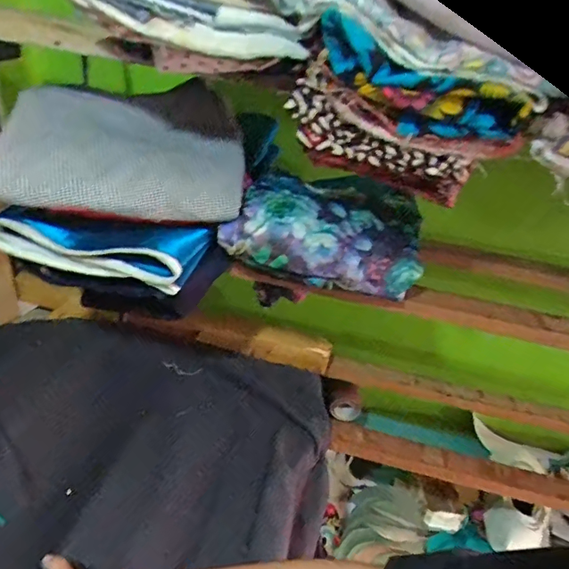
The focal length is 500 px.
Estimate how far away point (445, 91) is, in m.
0.361
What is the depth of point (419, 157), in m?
0.406
